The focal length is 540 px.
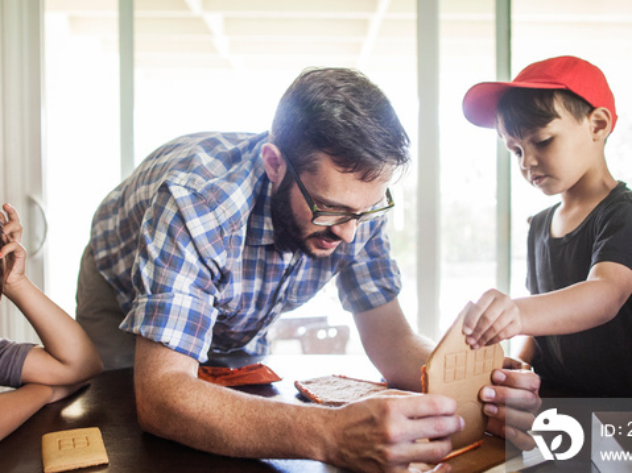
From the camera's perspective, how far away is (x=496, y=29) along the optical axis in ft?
7.90

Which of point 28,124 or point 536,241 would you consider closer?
point 536,241

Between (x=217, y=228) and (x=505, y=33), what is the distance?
1854 millimetres

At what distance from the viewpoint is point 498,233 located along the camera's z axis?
2451 millimetres

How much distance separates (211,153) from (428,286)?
1.43 meters

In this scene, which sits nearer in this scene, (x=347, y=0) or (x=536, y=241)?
(x=536, y=241)

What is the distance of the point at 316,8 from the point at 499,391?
2.26 meters

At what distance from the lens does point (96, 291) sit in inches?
66.7

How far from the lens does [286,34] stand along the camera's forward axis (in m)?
2.66

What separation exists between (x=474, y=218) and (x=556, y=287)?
4.46 feet

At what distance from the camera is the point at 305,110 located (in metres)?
1.20

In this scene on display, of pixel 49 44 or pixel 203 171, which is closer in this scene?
pixel 203 171

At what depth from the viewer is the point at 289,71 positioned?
2.65m

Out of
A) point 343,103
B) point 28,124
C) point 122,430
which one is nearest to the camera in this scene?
point 122,430

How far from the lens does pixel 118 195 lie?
1.66 metres

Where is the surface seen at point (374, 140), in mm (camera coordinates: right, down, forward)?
(123, -205, 1156)

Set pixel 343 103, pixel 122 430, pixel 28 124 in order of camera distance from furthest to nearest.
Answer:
pixel 28 124, pixel 343 103, pixel 122 430

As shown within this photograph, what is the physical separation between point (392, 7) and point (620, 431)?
237 cm

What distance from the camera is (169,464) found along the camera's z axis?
845 mm

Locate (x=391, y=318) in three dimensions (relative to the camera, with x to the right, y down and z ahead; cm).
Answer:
(20, 22, 148)

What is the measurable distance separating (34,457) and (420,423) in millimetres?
627

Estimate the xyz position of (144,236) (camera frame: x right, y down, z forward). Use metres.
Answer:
(-0.36, 0.00, 1.12)

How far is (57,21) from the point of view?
2.60 m
